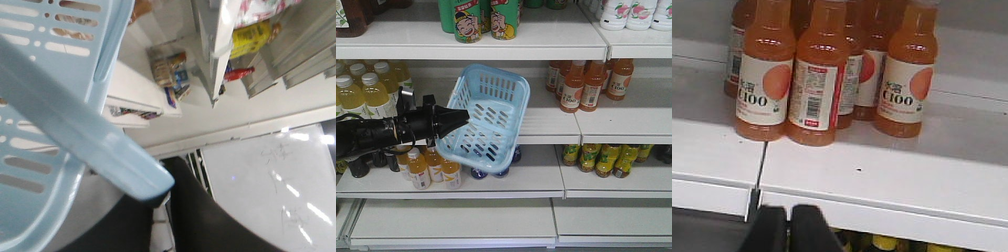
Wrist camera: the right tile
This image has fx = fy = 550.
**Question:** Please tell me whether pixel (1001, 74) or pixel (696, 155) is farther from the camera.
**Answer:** Pixel (1001, 74).

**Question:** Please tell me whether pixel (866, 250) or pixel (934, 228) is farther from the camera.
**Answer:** Pixel (866, 250).

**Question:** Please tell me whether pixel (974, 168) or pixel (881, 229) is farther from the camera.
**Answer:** Pixel (974, 168).

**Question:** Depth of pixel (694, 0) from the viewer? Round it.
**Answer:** Around 82 cm.

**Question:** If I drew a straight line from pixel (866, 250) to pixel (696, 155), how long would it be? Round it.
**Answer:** Around 25 cm.

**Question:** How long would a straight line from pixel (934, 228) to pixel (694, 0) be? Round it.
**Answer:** Around 50 cm.

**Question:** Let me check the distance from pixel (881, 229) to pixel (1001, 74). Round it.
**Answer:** Around 41 cm.

